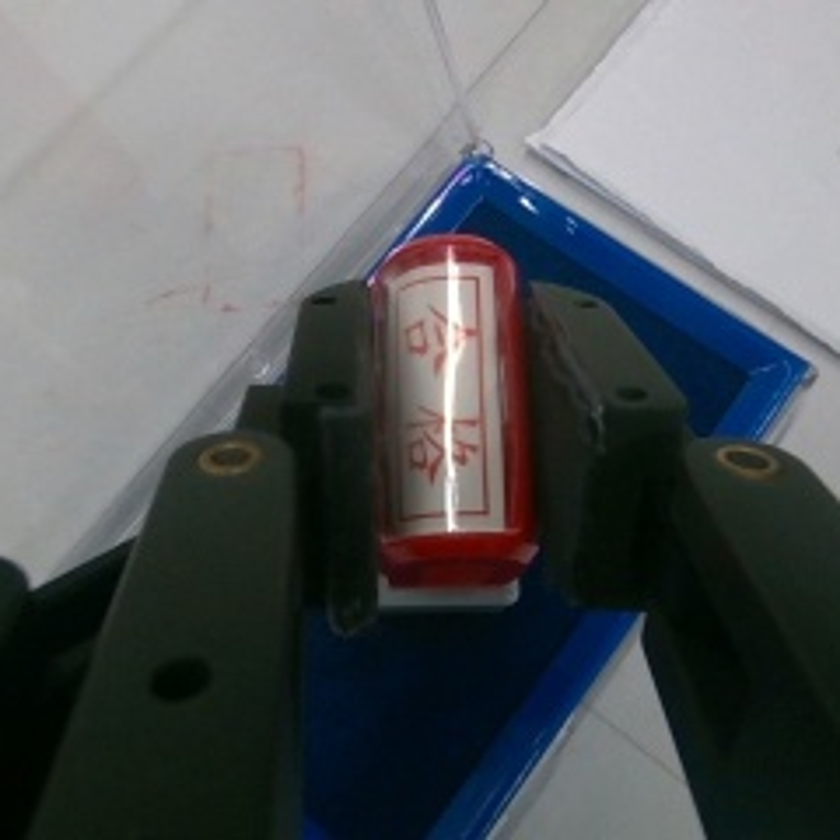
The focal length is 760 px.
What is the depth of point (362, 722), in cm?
13.6
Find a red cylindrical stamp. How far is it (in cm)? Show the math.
Pixel: (449, 309)
Edge pixels: (446, 235), (460, 585)
Size in the image = √((460 - 446)² + (585 - 235)²) = 350 px
Physical size ≈ 5.0 cm
Depth = focal length × physical size / size in the image = 760 × 5.0 / 350 = 10.9 cm
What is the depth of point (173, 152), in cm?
18.8
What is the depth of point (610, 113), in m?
0.18
